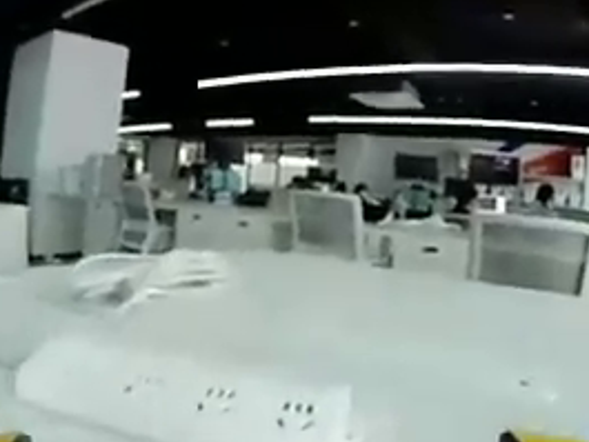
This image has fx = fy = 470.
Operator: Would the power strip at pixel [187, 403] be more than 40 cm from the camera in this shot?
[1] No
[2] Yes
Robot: [1]
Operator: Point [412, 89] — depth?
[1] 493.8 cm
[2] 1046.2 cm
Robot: [1]
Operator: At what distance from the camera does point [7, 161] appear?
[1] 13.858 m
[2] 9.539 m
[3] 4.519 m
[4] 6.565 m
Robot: [3]
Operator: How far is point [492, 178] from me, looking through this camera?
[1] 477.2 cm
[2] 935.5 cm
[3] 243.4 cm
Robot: [1]
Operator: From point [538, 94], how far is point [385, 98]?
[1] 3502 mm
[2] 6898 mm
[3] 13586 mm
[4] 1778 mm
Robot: [4]
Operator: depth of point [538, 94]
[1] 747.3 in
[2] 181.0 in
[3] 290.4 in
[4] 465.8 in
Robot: [2]
